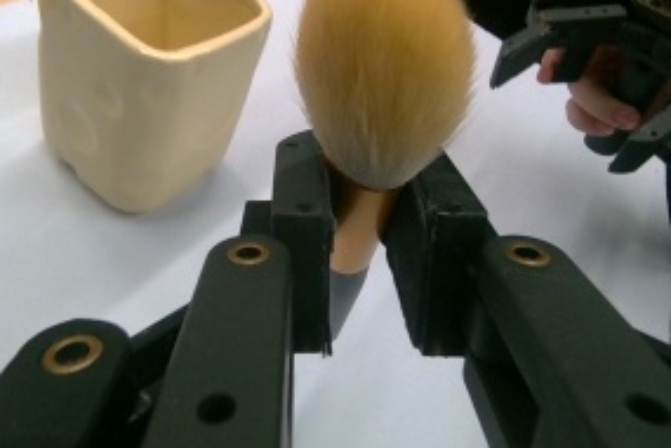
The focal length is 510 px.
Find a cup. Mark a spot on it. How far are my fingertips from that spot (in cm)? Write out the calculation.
Where the fingertips would meet: pixel (347, 201), depth ≈ 11.4 cm
Cup: pixel (151, 22), depth ≈ 28.4 cm
Ahead = object depth − fingertip depth = 28.4 − 11.4 = 17.0 cm
Right of the fingertips ≈ -9.4 cm
Down from the fingertips ≈ -8.8 cm
Total distance = √(ahead² + right² + down²) = √(17.0² + (-9.4)² + (-8.8)²) = 21.3 cm
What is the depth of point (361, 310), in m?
0.283
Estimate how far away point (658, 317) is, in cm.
35.9
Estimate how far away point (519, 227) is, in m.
0.375
